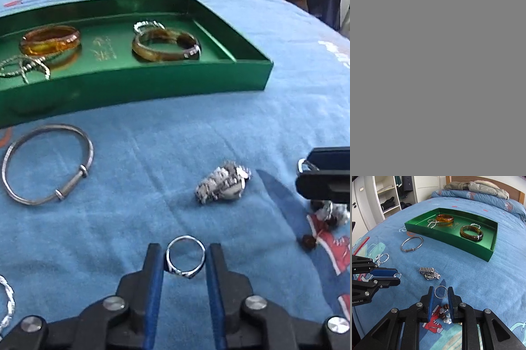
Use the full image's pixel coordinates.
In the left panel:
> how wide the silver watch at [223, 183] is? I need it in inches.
1.0 in
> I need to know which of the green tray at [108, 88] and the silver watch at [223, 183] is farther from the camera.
the green tray
